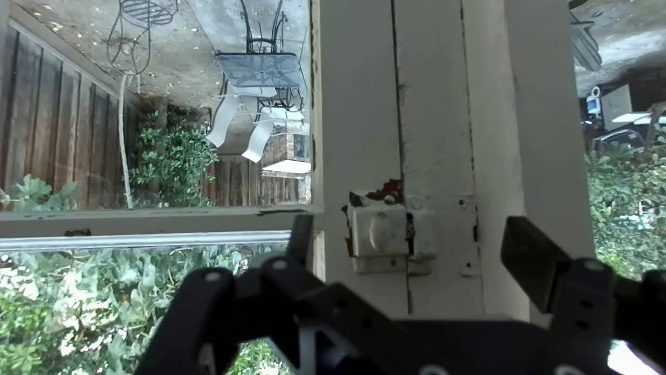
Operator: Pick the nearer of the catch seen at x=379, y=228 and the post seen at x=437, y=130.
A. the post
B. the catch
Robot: B
